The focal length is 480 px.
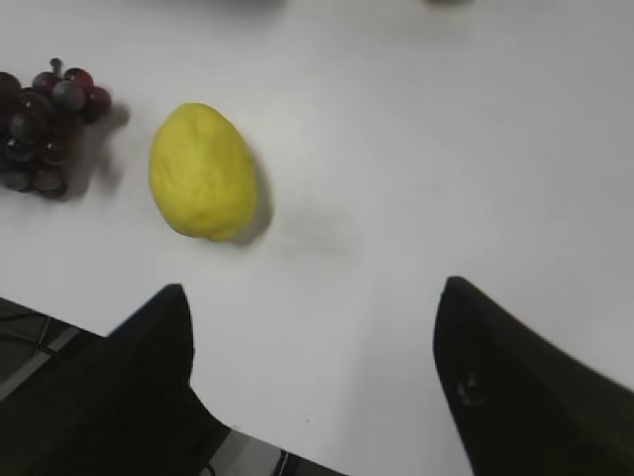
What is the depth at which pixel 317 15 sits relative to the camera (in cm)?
33.3

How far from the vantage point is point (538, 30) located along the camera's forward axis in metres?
0.319

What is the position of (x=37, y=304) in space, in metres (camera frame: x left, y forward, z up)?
(0.192, 0.334, -0.058)

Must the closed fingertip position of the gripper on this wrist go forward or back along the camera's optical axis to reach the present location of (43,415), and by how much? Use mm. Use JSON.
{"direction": "back", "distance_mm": 52}

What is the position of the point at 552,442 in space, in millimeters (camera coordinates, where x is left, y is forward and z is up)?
(-32, 68, -31)

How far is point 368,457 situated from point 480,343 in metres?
0.250

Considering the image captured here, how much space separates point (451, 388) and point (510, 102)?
0.834 feet

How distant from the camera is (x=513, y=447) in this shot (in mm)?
81

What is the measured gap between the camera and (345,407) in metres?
0.312

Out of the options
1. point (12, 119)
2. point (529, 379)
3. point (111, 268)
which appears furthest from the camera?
point (111, 268)

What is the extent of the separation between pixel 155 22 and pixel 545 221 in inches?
11.61

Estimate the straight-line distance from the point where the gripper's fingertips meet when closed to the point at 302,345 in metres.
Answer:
0.204

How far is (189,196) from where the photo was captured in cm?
27.0

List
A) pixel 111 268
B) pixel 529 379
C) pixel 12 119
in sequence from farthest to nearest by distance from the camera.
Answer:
1. pixel 111 268
2. pixel 12 119
3. pixel 529 379

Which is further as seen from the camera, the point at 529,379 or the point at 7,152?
the point at 7,152

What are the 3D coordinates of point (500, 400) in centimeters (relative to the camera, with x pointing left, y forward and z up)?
(-3.2, 8.5, -3.1)

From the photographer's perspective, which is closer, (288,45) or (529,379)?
(529,379)

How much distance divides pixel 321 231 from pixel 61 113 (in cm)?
17.8

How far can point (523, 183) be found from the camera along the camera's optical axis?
0.313 m

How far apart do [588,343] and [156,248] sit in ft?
0.931

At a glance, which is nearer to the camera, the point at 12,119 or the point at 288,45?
the point at 12,119

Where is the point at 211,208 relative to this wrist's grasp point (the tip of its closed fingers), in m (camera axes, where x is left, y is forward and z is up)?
(0.059, 0.151, 0.032)

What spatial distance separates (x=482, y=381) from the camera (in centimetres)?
9.3

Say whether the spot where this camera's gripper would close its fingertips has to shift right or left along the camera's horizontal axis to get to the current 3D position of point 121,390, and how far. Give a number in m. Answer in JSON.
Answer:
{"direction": "left", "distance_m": 0.032}

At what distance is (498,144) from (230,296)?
0.202 meters

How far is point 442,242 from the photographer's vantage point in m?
0.314

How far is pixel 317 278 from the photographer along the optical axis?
0.319 meters
